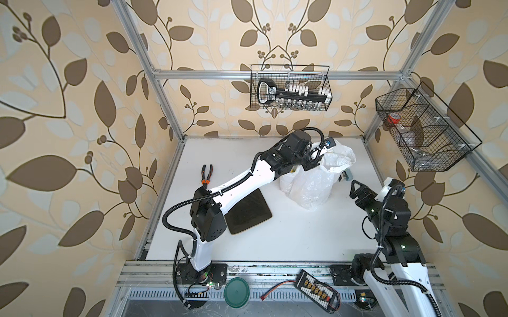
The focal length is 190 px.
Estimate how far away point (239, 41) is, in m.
0.84
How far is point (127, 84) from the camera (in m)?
0.79
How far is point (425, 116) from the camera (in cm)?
77.5
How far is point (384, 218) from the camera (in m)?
0.54
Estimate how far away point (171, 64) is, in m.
0.92
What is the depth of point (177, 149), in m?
1.25
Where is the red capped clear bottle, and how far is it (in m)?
(394, 117), 0.895 m
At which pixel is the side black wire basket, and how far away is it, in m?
(430, 138), 0.748 m
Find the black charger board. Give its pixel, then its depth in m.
(322, 295), 0.696 m
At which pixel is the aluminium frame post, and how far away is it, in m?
(129, 21), 0.768 m
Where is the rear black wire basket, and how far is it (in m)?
(308, 92), 0.831 m
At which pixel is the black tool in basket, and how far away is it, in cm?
(268, 93), 86.6 cm
